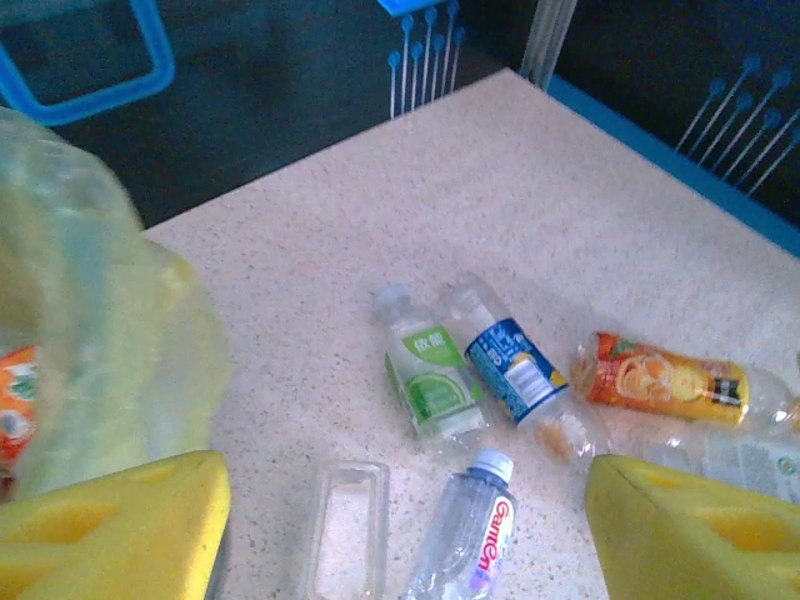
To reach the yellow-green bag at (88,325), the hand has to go left.
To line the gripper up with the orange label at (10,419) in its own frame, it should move 18 cm left and 7 cm down.
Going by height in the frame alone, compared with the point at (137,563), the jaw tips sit higher.
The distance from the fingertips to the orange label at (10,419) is 22 cm.
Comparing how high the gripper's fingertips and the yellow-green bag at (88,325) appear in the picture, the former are lower.
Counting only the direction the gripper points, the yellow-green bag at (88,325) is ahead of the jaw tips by 6 cm.
